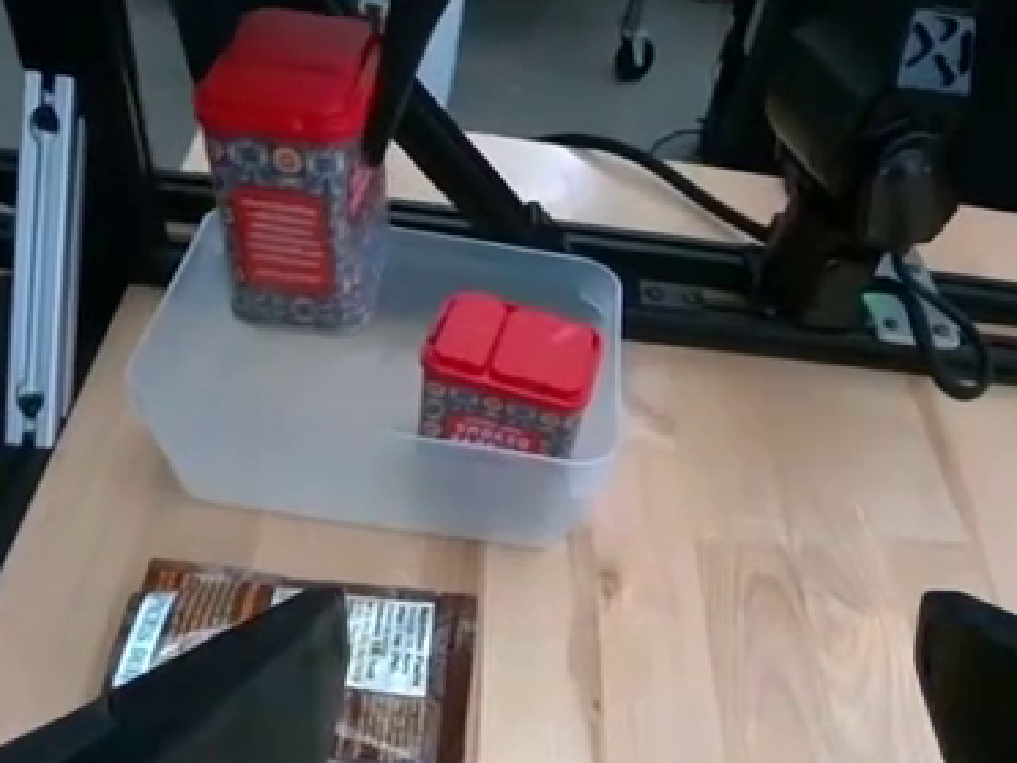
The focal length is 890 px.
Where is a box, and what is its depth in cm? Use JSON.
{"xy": [509, 356], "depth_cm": 33.2}
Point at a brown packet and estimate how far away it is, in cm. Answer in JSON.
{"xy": [414, 627], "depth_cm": 34.4}
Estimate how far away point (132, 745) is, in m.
0.066
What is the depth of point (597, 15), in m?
2.646
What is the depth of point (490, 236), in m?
0.429
